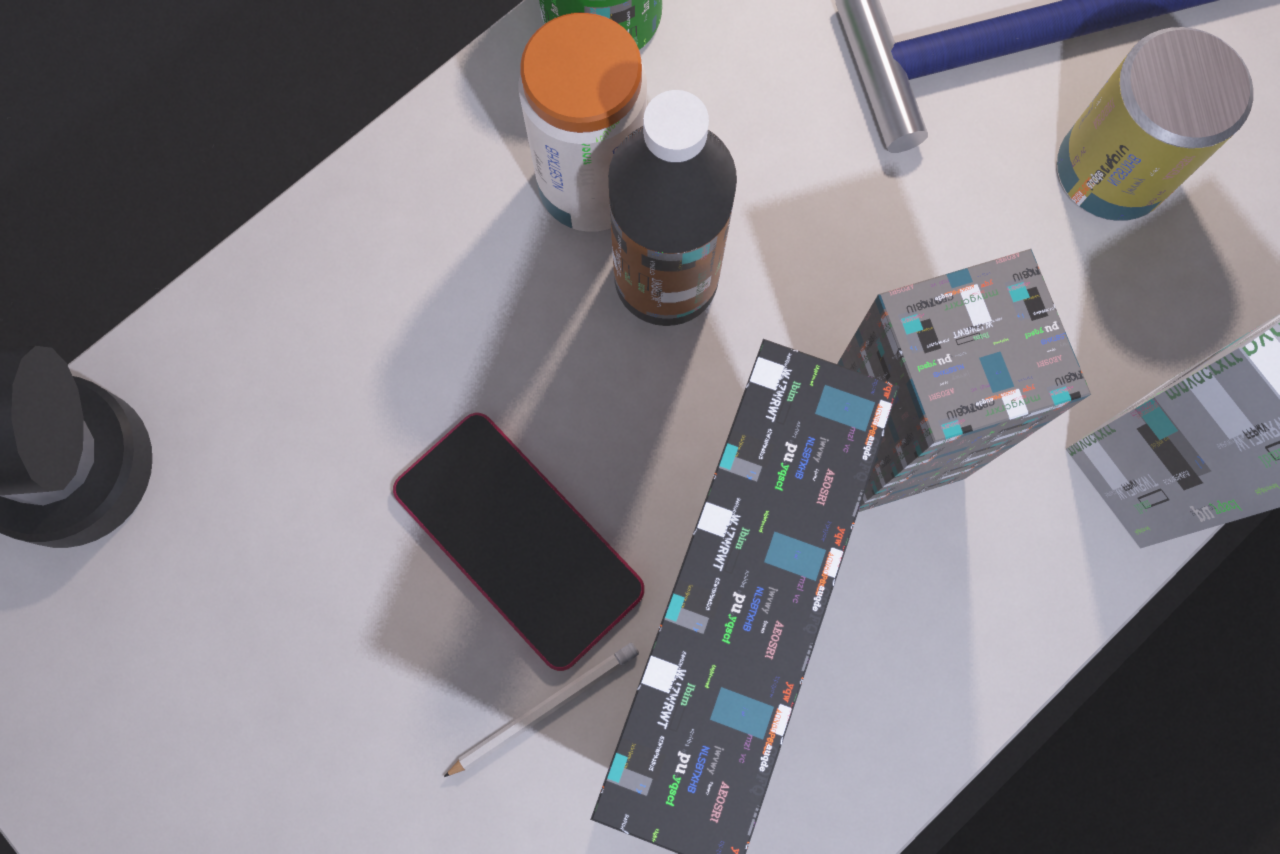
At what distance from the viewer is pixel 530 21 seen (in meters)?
0.78

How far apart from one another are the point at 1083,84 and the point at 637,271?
0.34 meters

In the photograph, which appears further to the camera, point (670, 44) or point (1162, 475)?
point (670, 44)

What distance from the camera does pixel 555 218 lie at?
0.74 meters

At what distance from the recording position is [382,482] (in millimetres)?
708

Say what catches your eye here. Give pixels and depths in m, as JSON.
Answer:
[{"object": "pencil", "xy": [544, 709], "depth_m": 0.670}, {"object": "box", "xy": [963, 372], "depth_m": 0.511}]

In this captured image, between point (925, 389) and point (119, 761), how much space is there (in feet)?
1.64

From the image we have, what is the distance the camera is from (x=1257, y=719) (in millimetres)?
1068

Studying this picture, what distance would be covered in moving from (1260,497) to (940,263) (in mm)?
252

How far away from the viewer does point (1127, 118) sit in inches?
25.64

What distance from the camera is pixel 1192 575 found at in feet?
5.12

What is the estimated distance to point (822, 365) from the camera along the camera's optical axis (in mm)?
433

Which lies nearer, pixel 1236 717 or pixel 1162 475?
pixel 1162 475

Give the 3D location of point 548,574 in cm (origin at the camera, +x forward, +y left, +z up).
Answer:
(68.7, 5.4, -8.7)

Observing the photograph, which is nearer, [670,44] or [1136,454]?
[1136,454]

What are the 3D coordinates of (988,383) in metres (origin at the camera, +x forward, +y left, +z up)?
(0.510, -0.152, 0.019)

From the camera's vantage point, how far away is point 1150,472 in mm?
636

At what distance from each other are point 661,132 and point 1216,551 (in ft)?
4.32
